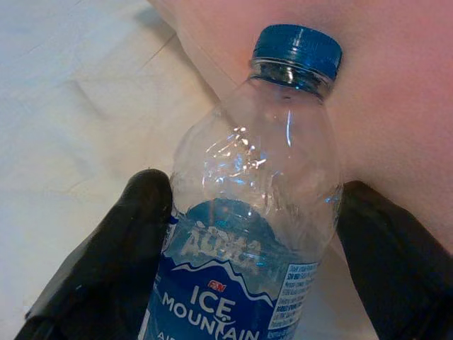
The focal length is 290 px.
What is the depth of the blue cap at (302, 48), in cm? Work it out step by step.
Physical span ≈ 2.5 cm
Edge pixels: (260, 37), (341, 59)
Span in pixels = sqrt((341 - 260)^2 + (59 - 37)^2) = 84 px
Depth = focal length * physical span / span in pixels = 290 * 2.5 / 84 = 8.6 cm
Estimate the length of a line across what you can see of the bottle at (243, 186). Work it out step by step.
Physical span ≈ 5.5 cm
Edge pixels: (173, 172), (337, 206)
Span in pixels = sqrt((337 - 173)^2 + (206 - 172)^2) = 167 px
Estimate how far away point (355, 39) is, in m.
0.085
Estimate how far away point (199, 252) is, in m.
0.078
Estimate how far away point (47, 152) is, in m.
0.217
